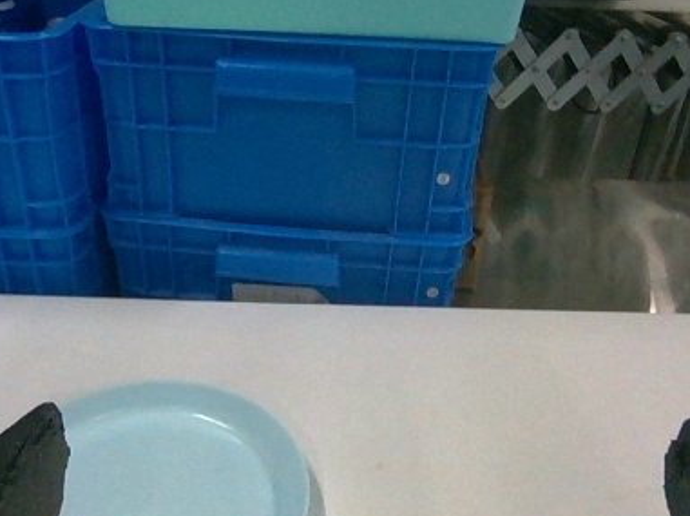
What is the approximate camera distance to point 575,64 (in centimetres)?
148.5

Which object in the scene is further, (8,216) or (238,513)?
(8,216)

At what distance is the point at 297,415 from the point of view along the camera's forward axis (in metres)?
0.48

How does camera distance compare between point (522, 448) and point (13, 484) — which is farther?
point (522, 448)

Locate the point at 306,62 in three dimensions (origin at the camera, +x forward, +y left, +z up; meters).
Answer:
(0.538, 0.029, 0.145)

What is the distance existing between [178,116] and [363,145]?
0.15m

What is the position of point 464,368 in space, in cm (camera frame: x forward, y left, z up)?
(54.1, -8.7, -8.2)

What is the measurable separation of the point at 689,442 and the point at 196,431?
1.293 ft

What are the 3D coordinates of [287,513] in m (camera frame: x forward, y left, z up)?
(0.398, 0.033, -0.141)

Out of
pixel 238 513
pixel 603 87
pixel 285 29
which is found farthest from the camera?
pixel 603 87

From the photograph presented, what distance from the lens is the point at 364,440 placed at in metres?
0.46

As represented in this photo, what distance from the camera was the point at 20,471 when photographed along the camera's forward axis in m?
0.08

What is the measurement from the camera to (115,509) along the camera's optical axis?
396mm

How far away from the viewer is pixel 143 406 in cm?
47.1

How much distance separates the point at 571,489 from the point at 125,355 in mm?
313

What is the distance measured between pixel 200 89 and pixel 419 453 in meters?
0.31

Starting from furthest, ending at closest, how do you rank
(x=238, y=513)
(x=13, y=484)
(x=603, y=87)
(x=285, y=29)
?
(x=603, y=87), (x=285, y=29), (x=238, y=513), (x=13, y=484)

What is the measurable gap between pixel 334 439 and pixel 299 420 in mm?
28

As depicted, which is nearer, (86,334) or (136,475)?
(136,475)

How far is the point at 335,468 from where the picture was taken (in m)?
0.44

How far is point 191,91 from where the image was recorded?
0.55 meters

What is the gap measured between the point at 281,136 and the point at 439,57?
133mm

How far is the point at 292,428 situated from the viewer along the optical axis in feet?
1.54
